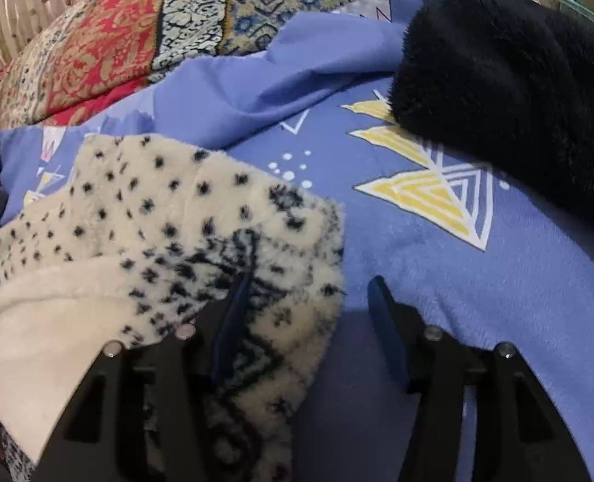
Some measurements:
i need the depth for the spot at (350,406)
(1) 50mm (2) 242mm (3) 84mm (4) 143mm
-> 3
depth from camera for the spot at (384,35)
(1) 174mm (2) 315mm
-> 1
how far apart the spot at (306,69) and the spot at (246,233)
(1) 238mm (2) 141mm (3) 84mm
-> 2
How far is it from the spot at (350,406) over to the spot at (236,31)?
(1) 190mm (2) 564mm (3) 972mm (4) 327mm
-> 4
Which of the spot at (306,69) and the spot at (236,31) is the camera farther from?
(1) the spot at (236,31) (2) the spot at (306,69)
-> 1
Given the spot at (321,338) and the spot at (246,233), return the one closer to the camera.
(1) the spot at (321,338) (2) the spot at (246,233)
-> 1
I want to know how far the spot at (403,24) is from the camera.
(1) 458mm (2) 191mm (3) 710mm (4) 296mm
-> 2
